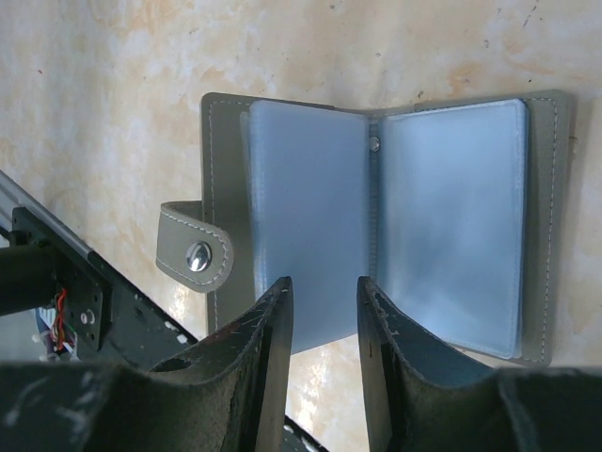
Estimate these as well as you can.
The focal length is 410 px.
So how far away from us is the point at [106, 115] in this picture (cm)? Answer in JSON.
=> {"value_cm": 34.0}
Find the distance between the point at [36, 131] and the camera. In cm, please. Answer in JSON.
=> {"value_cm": 43.1}
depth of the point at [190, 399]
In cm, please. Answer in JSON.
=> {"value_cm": 4.4}
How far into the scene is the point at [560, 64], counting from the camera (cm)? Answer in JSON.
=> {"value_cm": 13.7}
